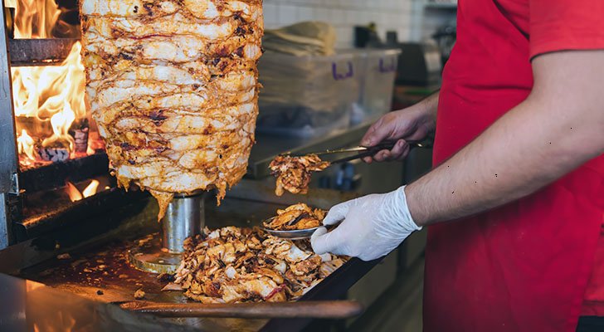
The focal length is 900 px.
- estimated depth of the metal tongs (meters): 1.84
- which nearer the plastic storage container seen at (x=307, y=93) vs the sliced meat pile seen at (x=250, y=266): sliced meat pile
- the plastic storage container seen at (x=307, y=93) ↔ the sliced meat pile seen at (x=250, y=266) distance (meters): 1.18
